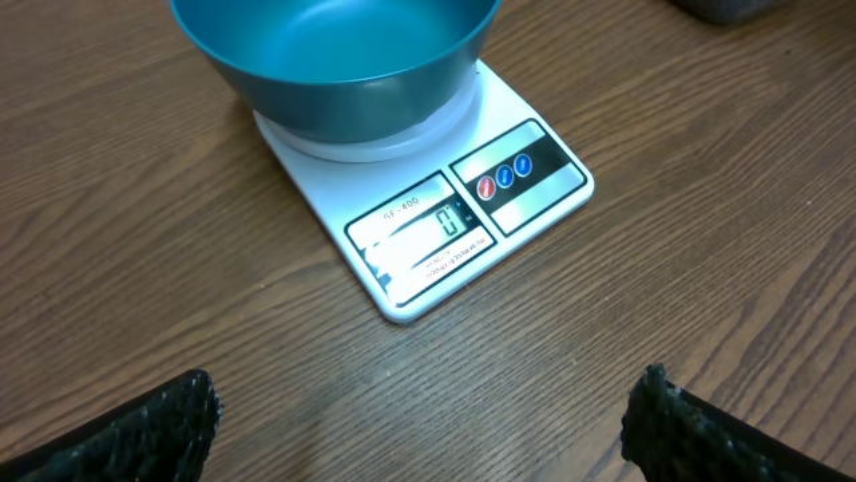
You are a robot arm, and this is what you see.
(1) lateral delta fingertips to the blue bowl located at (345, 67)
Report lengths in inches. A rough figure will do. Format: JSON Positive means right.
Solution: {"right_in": -2}
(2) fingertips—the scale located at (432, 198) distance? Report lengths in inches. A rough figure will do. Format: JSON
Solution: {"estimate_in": 6}
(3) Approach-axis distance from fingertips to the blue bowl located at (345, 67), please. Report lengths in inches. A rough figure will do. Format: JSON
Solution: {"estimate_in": 9}
